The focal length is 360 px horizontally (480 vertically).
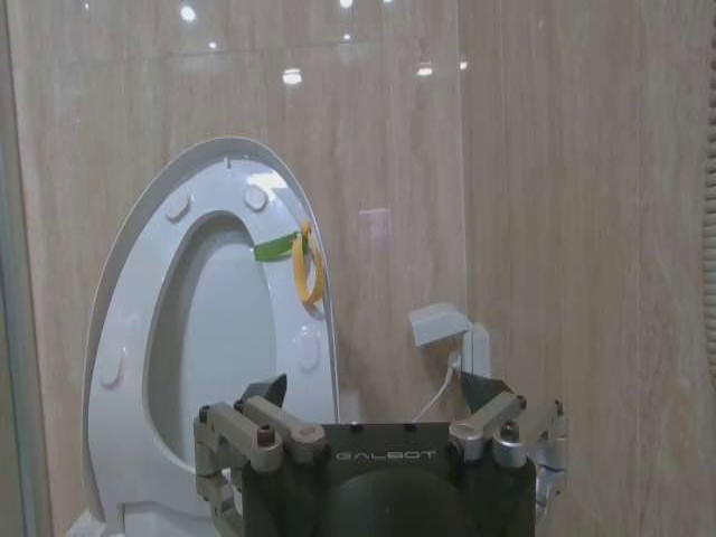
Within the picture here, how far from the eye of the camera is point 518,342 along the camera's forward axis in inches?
24.30

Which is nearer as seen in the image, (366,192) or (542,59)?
(542,59)

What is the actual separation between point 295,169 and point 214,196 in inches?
11.67

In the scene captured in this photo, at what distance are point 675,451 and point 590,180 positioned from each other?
22.5 centimetres

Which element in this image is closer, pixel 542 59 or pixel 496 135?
pixel 542 59

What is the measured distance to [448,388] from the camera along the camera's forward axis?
835 millimetres

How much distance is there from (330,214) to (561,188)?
52.4 cm

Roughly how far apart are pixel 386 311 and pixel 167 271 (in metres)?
0.48

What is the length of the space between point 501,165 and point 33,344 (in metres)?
1.10

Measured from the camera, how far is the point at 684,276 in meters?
0.30

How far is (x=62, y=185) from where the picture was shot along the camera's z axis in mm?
856

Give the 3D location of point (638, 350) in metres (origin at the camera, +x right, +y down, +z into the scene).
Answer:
(0.266, 0.054, 0.347)

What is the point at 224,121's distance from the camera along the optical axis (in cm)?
86.2

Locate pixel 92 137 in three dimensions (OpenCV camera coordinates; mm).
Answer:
(-660, -254, 856)

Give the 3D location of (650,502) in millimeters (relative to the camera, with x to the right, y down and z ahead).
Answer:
(268, 159, 335)

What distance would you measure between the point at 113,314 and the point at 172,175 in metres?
0.20

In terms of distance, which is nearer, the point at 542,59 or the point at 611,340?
the point at 611,340

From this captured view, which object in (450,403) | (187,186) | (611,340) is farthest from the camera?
(450,403)

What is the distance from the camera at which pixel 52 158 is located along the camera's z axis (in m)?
0.86

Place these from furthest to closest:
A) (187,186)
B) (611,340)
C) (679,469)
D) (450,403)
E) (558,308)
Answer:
(450,403), (187,186), (558,308), (611,340), (679,469)

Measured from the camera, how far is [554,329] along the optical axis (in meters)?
0.50

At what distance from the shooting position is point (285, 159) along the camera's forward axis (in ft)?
2.86

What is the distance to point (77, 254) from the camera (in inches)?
33.60
